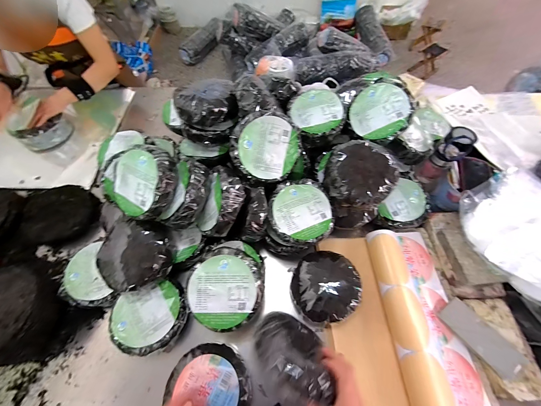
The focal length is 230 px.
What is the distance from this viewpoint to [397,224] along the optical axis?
66.4 cm

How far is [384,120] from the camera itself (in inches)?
25.38

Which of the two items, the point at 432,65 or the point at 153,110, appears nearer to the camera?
the point at 153,110

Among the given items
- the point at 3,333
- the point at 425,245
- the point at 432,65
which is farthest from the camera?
the point at 432,65

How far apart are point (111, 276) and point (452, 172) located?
948 mm

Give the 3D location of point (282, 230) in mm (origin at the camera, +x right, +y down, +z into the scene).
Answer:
(29, 68, 572)

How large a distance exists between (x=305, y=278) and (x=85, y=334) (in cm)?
59.2

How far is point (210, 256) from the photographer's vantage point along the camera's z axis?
0.549 meters

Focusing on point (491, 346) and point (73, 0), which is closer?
point (491, 346)

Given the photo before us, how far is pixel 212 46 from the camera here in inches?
93.80

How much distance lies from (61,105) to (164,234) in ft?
2.635

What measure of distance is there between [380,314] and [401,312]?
5.0 cm

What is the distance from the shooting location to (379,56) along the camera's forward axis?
2031mm

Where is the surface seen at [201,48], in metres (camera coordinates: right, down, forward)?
(-0.692, -1.546, 2.296)

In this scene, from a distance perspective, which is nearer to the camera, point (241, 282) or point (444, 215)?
point (241, 282)

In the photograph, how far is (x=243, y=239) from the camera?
0.613 meters

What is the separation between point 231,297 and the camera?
1.652ft

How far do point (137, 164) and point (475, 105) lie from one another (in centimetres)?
129.1

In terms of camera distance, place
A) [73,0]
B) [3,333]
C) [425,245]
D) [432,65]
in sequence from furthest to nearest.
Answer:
[432,65] > [73,0] > [425,245] > [3,333]

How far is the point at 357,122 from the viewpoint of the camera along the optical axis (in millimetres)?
685

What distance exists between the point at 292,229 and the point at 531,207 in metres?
0.640

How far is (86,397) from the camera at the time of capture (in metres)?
0.539

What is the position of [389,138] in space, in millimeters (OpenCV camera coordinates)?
(336, -181, 646)
